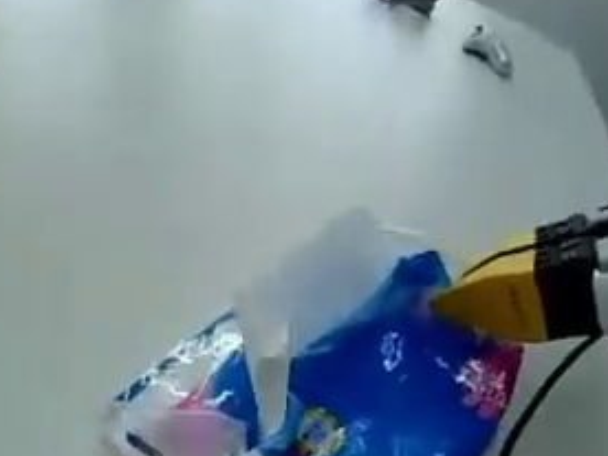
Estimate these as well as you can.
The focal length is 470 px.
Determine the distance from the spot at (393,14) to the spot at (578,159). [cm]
44.4
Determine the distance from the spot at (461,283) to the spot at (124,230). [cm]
15.1
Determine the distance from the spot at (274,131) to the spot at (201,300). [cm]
15.8
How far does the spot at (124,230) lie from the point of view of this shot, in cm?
20.9
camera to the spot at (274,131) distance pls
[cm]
31.1
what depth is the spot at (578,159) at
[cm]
44.0
